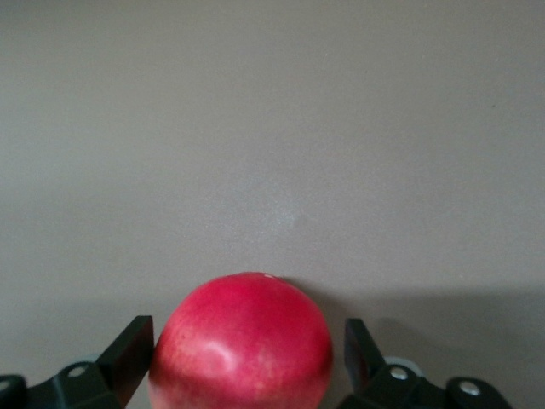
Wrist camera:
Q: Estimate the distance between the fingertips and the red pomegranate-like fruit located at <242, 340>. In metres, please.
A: 0.044 metres
